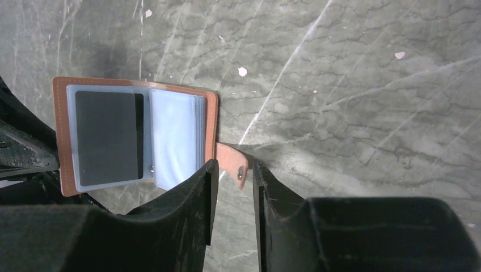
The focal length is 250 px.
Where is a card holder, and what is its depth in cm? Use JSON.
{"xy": [167, 149], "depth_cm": 22.7}
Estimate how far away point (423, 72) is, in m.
0.124
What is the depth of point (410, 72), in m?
0.127
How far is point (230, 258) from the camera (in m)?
0.229
